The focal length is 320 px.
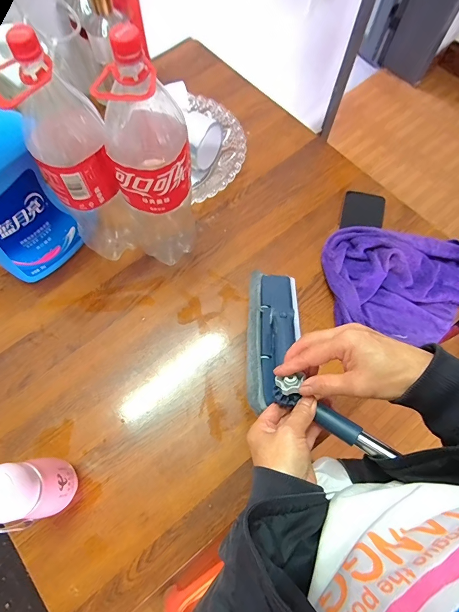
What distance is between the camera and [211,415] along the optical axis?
0.503 m

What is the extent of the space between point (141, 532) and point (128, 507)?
39 mm

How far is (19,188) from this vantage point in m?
0.480

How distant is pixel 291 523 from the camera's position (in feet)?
0.769

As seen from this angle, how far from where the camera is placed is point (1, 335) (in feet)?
1.803

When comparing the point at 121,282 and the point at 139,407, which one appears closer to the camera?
the point at 139,407

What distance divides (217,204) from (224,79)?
39.2 centimetres

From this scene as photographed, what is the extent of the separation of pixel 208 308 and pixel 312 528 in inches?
15.72

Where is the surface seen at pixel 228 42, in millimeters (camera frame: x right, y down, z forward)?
(-19, -1141, 1623)

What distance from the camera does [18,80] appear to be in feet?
1.206

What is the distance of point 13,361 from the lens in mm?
530

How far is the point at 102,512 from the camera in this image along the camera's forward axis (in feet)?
1.408

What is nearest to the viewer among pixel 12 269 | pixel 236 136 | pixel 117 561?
pixel 117 561

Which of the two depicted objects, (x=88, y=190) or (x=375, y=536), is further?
(x=88, y=190)

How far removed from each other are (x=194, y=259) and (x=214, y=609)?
1.743 feet

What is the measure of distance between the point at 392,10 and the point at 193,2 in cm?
135.5

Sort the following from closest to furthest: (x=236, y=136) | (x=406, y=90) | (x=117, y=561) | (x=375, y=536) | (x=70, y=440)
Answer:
(x=375, y=536) < (x=117, y=561) < (x=70, y=440) < (x=236, y=136) < (x=406, y=90)

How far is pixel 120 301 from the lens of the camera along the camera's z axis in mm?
591

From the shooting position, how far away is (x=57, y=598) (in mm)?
375

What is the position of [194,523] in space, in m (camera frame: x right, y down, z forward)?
(-0.052, 0.321, 0.430)

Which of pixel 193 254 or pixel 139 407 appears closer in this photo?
pixel 139 407

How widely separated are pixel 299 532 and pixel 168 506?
282mm

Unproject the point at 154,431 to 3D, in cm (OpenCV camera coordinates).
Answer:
(-12.1, 20.3, 48.5)
